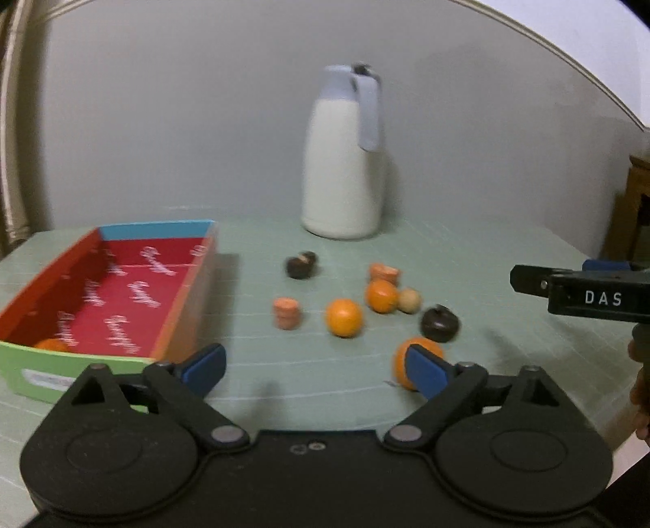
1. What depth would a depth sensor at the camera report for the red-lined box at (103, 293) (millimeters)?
279 millimetres
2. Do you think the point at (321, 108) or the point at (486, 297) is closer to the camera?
The point at (486, 297)
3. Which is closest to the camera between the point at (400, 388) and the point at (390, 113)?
The point at (400, 388)
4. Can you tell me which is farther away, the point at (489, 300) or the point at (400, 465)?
The point at (489, 300)
